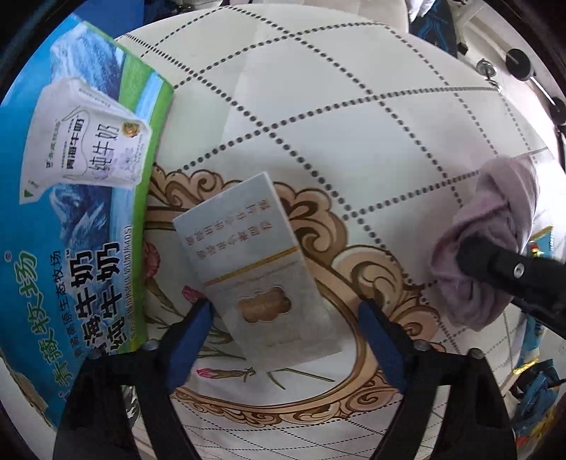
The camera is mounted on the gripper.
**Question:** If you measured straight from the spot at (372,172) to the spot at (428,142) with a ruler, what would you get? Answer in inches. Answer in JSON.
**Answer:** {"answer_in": 1.5}

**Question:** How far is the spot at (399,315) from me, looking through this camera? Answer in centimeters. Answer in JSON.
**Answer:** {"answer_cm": 10.4}

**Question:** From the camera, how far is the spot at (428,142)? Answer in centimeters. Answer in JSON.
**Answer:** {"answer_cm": 8.5}

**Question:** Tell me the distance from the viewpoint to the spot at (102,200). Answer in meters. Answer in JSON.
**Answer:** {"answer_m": 0.060}

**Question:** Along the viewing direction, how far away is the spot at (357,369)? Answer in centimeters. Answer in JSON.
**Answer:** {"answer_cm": 11.4}

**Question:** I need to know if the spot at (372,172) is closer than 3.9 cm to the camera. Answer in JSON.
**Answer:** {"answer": false}

